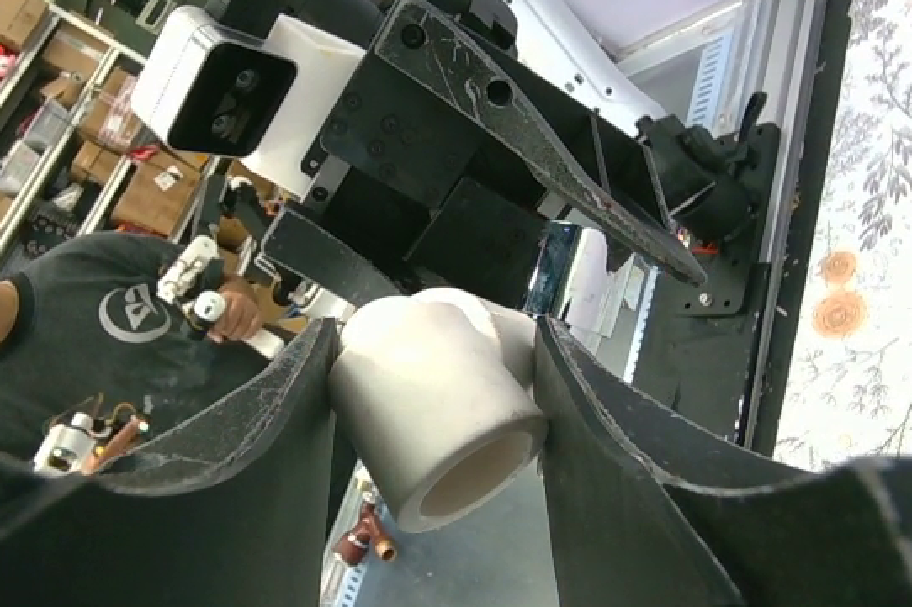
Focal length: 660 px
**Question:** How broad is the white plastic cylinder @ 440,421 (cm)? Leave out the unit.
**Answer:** 3.2

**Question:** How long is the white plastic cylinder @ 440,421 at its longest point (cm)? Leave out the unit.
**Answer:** 4.5

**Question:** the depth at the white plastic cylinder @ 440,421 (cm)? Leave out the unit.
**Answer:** 11.2

